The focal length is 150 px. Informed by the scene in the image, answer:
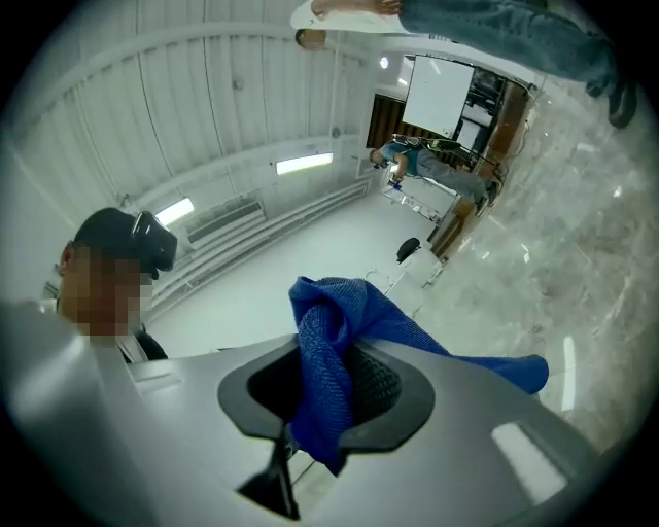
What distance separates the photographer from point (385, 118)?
9.107ft

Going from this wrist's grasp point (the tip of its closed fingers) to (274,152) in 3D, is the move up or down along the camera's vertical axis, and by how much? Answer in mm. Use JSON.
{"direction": "up", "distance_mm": 1709}

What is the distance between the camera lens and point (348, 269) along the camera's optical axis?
267.0cm

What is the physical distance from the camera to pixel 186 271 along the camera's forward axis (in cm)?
183.7

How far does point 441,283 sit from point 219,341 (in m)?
2.847

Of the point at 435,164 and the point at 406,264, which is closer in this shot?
the point at 435,164

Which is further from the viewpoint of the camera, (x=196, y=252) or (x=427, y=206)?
(x=427, y=206)

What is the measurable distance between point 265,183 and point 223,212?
0.820 metres

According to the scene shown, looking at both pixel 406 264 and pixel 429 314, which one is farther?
pixel 406 264

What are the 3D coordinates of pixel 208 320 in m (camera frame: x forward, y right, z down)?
(1.873, -1.814, 0.940)

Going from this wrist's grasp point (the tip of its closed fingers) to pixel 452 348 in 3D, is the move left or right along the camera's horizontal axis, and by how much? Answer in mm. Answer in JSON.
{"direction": "right", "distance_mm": 547}

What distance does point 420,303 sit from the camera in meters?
1.512

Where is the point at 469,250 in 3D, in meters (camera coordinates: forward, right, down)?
(1.189, 1.306, -0.064)

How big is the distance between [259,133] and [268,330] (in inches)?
109.50

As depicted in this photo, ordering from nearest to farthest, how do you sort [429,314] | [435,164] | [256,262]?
[429,314], [435,164], [256,262]

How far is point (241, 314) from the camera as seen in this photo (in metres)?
2.011

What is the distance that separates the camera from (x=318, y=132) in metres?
2.370

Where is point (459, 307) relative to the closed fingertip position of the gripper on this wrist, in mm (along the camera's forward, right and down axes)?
(627, 758, 238)

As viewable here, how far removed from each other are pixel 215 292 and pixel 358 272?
7.881 feet

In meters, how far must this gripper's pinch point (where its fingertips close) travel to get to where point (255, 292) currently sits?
2.464

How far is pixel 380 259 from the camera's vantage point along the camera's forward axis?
2.855 m

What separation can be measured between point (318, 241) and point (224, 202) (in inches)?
69.23

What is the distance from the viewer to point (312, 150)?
254.5 centimetres

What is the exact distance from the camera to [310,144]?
2.438 meters

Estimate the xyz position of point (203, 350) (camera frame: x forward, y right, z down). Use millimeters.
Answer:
(1614, -1768, 1295)

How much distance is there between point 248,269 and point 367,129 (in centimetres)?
370.0

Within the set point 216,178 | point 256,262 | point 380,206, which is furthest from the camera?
point 380,206
